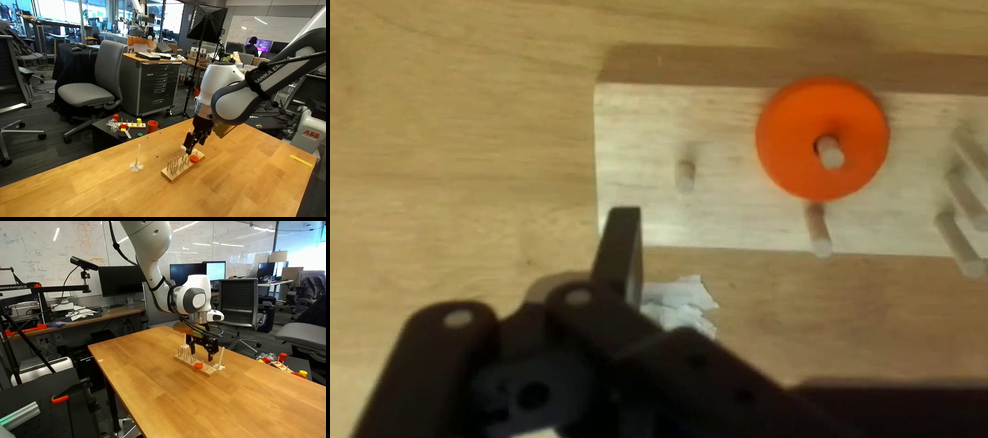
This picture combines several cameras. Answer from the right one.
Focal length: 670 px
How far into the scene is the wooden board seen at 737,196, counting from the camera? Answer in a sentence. Looking through the camera, the wooden board seen at 737,196 is about 20.8 centimeters away.
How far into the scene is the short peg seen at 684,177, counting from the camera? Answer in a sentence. Looking through the camera, the short peg seen at 684,177 is about 20.1 centimeters away.
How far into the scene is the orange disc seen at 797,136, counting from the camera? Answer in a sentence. Looking through the camera, the orange disc seen at 797,136 is about 18.5 centimeters away.
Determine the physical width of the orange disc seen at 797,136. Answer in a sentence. The width across the orange disc seen at 797,136 works out to 3.5 centimeters.
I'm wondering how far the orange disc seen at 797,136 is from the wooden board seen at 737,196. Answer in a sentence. The actual distance between the wooden board seen at 737,196 and the orange disc seen at 797,136 is close to 3.3 centimeters.
